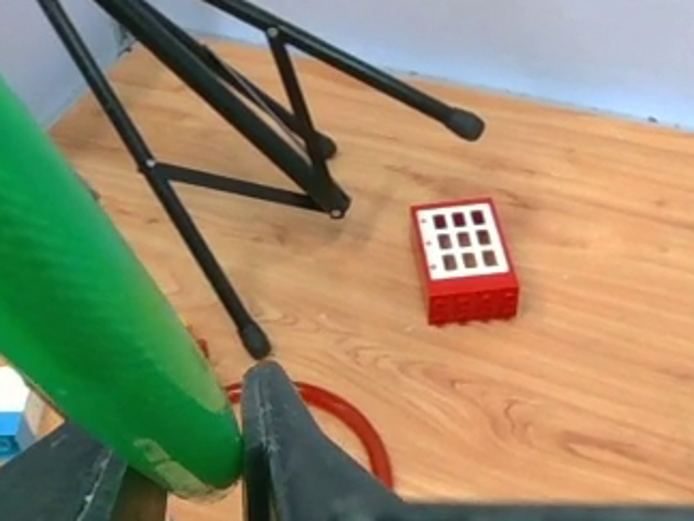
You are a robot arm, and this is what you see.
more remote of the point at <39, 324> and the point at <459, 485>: The point at <459, 485>.
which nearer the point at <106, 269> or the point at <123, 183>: The point at <106, 269>.
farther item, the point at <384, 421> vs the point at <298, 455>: The point at <384, 421>.
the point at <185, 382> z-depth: 9 centimetres.
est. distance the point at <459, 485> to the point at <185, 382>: 51 centimetres.
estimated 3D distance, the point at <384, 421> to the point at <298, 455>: 53 centimetres.
